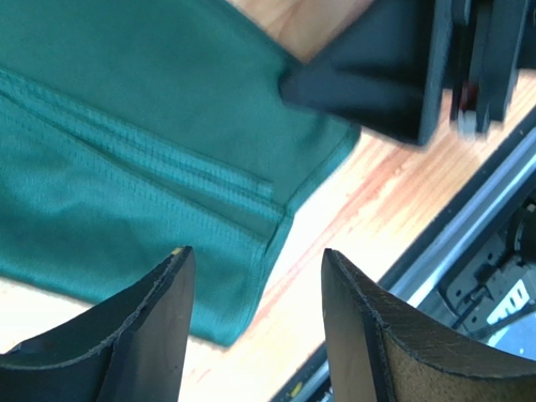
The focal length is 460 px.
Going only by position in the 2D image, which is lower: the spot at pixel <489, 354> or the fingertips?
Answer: the spot at pixel <489, 354>
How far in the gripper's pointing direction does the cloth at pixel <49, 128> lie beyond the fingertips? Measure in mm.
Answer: 74
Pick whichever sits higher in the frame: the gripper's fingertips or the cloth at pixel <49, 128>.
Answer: the cloth at pixel <49, 128>
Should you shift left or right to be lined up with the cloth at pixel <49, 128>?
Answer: left
